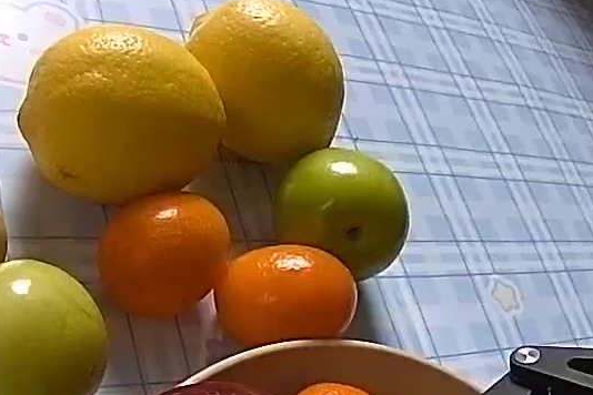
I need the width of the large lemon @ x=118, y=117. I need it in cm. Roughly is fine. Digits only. 6
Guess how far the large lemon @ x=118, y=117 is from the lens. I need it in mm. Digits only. 220
